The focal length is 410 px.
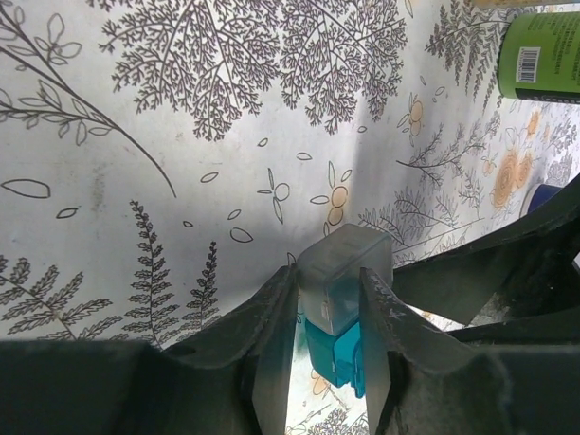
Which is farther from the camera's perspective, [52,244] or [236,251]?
[236,251]

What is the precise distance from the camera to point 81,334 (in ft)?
0.35

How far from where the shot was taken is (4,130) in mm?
87

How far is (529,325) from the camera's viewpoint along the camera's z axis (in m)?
0.13

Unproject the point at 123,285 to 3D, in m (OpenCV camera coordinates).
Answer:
(-0.044, 0.018, 0.112)

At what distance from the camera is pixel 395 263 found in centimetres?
21.1

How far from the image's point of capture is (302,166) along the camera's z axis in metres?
0.15

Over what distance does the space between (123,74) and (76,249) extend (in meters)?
0.04

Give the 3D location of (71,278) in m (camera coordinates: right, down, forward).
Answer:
(-0.052, 0.015, 0.103)

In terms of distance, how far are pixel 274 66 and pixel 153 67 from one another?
0.04 meters

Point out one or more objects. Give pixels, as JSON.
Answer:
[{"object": "clear lid", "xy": [345, 281]}]

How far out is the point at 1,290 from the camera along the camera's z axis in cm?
9.4

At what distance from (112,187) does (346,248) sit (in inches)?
3.26

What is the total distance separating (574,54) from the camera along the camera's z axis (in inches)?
7.98

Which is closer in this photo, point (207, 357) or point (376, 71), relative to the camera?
point (207, 357)

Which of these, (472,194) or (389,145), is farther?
(472,194)

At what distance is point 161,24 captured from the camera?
0.10 metres

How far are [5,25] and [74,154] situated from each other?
0.087ft
